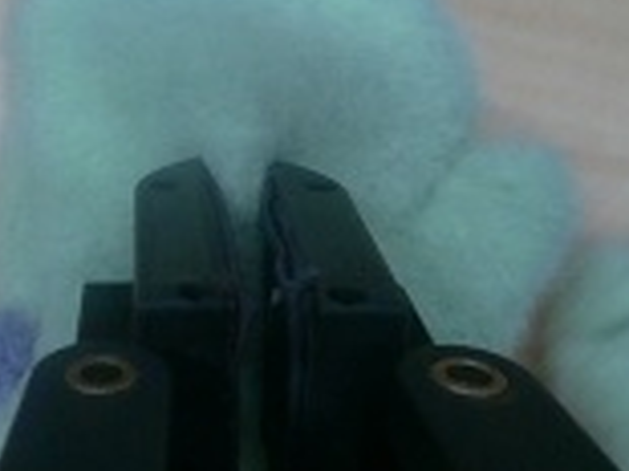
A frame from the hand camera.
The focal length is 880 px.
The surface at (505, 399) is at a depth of 0.075 metres.
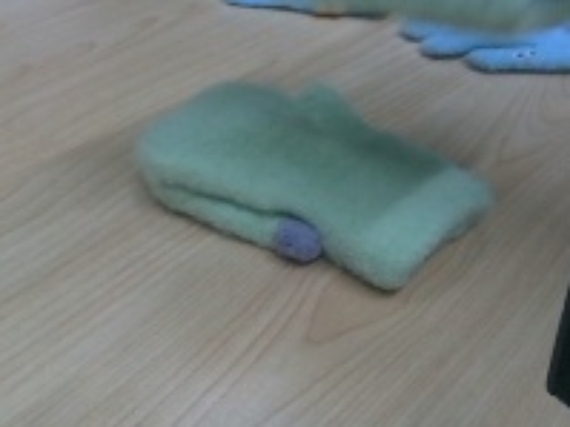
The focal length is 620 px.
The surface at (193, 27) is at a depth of 0.370 metres.
